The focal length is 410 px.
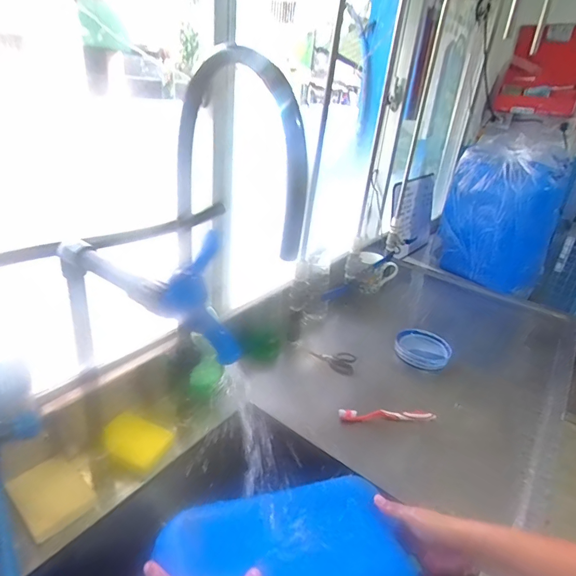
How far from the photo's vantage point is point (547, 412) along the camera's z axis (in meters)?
0.801

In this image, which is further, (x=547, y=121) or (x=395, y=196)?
(x=547, y=121)

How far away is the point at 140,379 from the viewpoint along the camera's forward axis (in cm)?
65.1

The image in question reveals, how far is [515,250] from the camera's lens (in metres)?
1.306

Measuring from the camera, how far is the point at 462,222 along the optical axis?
1356 millimetres

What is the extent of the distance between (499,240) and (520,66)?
923 millimetres

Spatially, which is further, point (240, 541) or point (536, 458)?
point (536, 458)

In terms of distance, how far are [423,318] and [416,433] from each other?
2.100 feet

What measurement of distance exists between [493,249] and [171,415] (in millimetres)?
1102

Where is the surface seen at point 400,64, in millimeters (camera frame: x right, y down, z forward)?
(322, -639, 1157)

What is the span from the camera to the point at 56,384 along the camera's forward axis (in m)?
0.685

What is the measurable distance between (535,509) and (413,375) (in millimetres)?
314

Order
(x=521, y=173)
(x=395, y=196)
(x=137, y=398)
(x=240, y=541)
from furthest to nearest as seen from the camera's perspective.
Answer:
1. (x=395, y=196)
2. (x=521, y=173)
3. (x=137, y=398)
4. (x=240, y=541)

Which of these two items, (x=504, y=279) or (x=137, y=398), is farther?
(x=504, y=279)

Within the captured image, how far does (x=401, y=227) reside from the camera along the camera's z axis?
147.6cm

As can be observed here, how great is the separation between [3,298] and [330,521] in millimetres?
587

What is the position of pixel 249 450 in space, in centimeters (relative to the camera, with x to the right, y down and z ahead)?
(-3.7, 15.7, 39.2)

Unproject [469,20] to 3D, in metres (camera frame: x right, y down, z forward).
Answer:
(0.624, -0.918, 1.391)

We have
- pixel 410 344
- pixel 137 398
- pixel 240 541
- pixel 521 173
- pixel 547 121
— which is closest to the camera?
pixel 240 541

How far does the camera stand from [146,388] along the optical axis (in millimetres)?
655

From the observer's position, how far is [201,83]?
431 mm

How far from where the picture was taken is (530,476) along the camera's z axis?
65.0cm

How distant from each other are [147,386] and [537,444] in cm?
67.7
